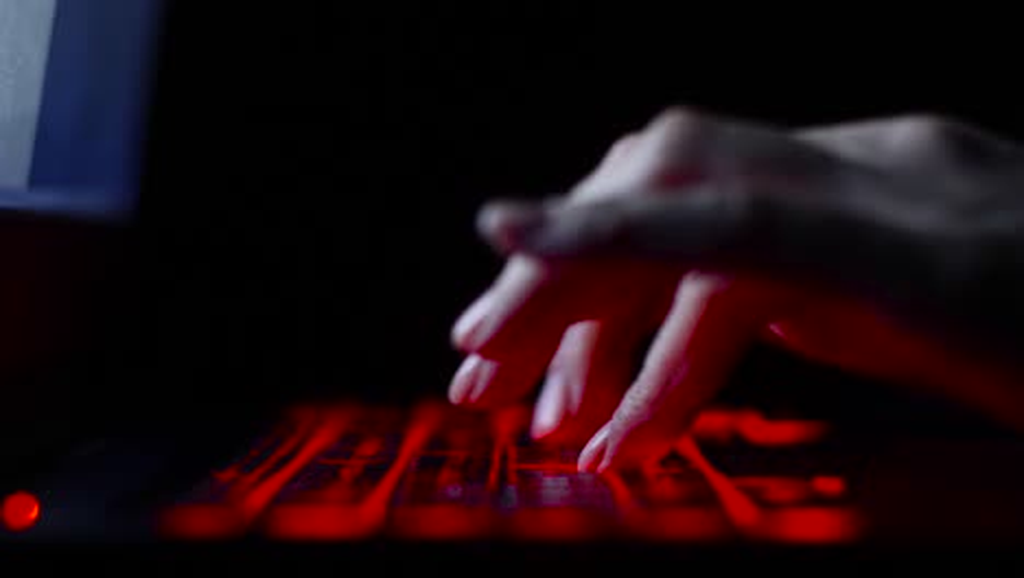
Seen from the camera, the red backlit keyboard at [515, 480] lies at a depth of 38 centimeters.
